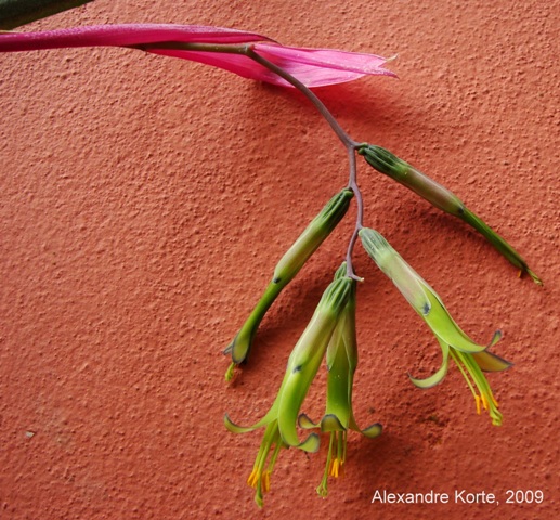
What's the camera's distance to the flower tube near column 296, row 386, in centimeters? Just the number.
22.7
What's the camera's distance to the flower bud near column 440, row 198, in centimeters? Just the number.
25.2
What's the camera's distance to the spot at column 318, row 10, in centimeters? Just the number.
29.1
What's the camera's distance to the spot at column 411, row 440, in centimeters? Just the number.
24.5
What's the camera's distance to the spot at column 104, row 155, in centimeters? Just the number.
28.1
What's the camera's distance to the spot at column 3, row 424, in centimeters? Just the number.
26.2
